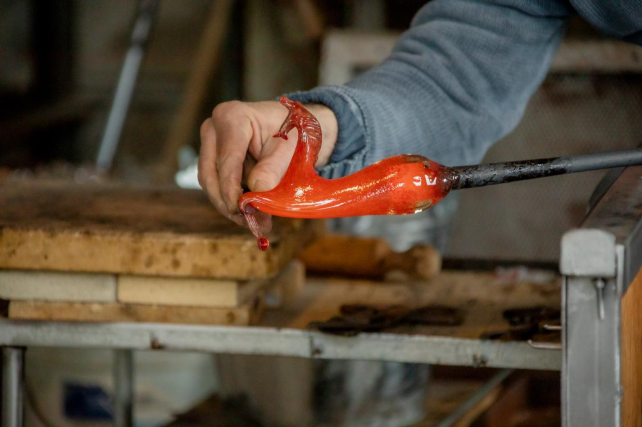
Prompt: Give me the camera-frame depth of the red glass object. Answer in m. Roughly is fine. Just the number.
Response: 1.2

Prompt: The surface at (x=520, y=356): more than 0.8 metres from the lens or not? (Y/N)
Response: Y

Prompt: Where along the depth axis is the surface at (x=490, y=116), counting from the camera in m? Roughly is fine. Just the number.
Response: 1.6

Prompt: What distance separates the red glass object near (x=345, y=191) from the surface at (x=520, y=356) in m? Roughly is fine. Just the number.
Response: 0.4

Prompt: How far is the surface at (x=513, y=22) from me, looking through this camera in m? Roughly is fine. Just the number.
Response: 1.6

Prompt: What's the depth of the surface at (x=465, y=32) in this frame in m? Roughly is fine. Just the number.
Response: 1.6

